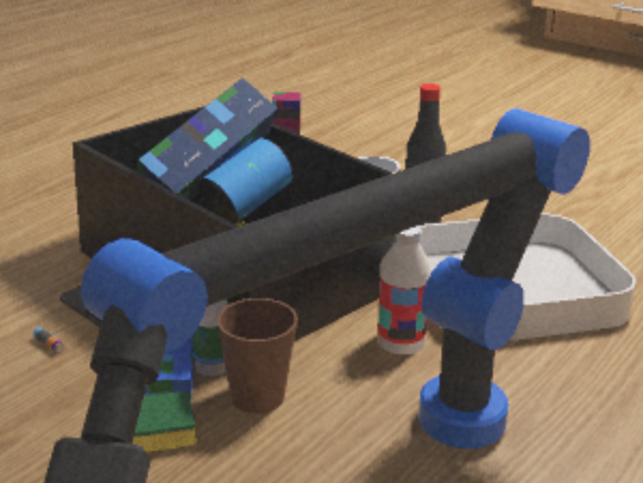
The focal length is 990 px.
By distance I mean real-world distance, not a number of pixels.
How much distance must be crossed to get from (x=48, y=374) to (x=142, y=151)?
39.5 centimetres

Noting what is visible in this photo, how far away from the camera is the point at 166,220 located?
4.106 feet

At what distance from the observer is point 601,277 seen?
4.592 feet

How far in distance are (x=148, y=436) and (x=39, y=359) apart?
8.99 inches

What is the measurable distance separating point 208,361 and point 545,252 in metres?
0.562

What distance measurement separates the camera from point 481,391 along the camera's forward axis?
107.3cm

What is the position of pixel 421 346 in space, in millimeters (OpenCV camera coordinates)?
(123, 129, 1242)

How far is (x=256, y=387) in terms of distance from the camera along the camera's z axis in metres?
1.106

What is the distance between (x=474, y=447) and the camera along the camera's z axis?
1.077 metres

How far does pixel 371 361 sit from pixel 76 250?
0.496 metres

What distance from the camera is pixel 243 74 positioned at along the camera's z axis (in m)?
2.196

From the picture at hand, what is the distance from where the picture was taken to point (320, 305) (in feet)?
4.154

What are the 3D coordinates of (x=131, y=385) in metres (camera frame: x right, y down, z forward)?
(-0.150, 0.113, 0.805)

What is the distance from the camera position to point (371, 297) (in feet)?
4.389

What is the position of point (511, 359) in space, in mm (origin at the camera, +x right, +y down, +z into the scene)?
(232, 143, 1231)

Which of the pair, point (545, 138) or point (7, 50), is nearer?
point (545, 138)

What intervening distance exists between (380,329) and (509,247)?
0.267m

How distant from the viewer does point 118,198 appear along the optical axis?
1.322 metres

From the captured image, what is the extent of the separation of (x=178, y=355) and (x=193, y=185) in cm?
24.3
